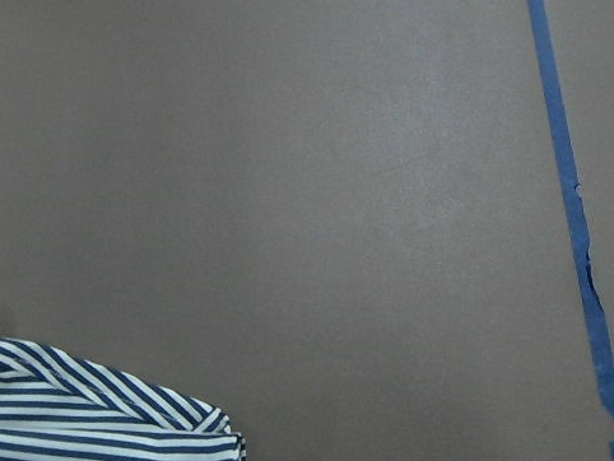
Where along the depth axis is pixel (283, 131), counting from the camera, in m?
0.337 m
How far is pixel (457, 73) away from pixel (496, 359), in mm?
167 mm
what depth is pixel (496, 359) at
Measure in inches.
11.2 in
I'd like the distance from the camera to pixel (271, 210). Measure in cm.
31.9 cm
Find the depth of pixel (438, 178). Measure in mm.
322 mm
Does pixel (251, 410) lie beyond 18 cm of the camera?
yes
